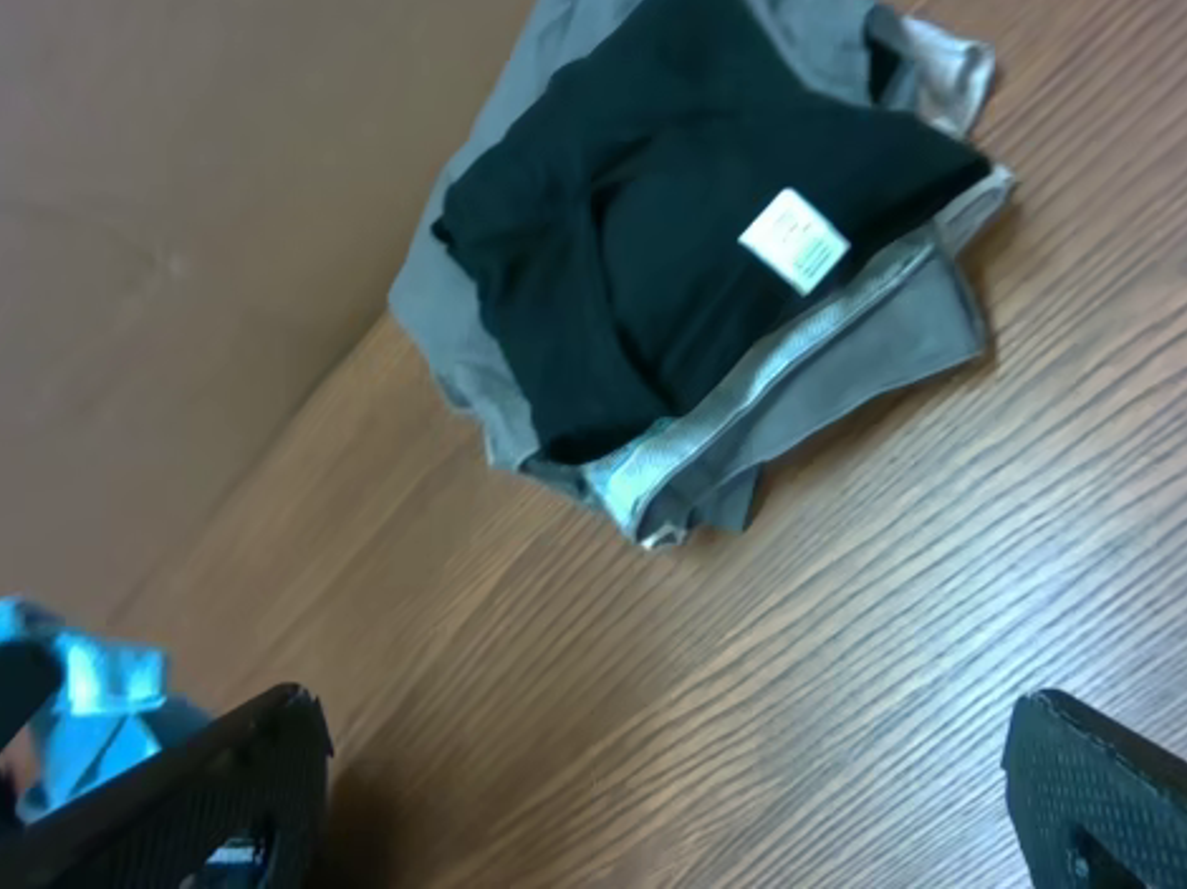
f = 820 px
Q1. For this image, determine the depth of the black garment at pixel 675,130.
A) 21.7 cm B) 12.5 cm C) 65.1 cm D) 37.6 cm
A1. D)

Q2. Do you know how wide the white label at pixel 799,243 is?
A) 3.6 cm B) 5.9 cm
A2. A)

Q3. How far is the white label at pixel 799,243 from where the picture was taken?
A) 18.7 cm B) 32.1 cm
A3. B)

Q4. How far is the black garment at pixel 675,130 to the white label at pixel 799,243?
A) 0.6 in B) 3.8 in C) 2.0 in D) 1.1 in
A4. B)

